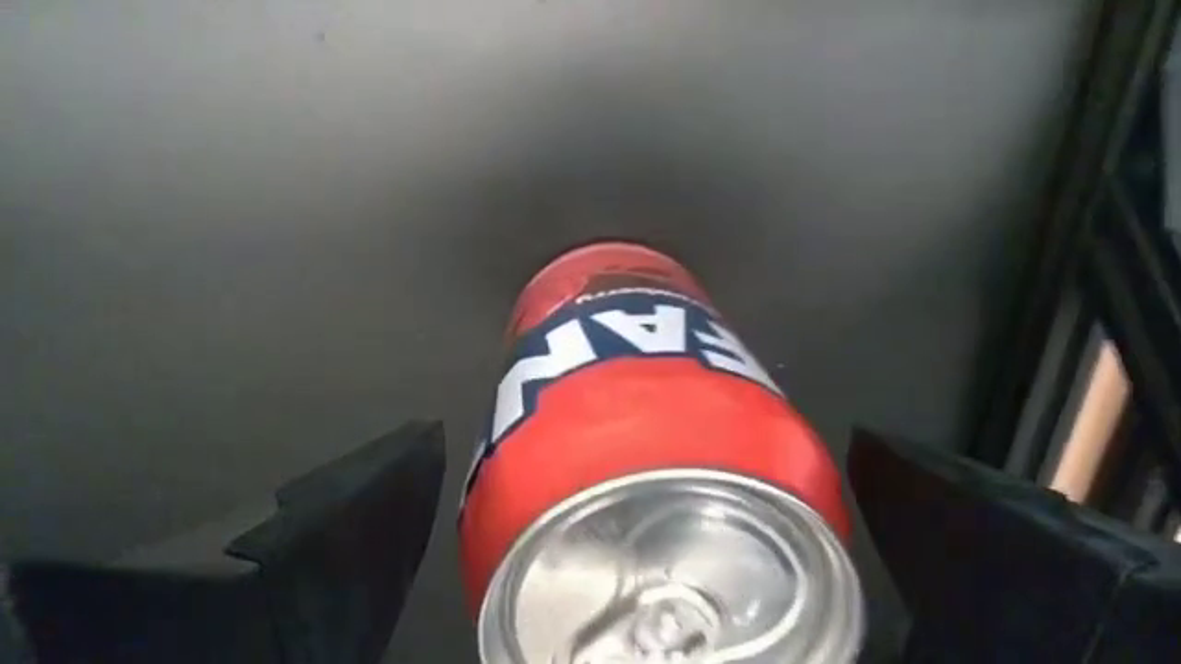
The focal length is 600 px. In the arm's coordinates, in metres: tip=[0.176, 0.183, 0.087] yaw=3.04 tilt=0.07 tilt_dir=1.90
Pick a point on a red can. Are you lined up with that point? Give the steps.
Red can: at (635, 415)
Where the gripper would land: (650, 436)
Offset right in the picture ≈ -0.006 m
Offset up in the picture ≈ 0.015 m
Picture right, in the arm's axes = (cos(yaw), sin(yaw)) = (cos(3.04), sin(3.04)) = (-0.995, 0.101)
Picture up, in the arm's axes = (-sin(yaw), cos(yaw)) = (-0.101, -0.995)
Move = offset right · picture right + offset up · picture up = -0.006 · (-0.995, 0.101) + 0.015 · (-0.101, -0.995) = (0.004, -0.016) m
Goal = tip + move = (0.176, 0.183) + (0.004, -0.016) = (0.180, 0.167) m
Length of the move = √(0.004² + (-0.016)²) = 0.016 m
Lined up (within 0.02 m)? 0.016 < 0.02, so yes
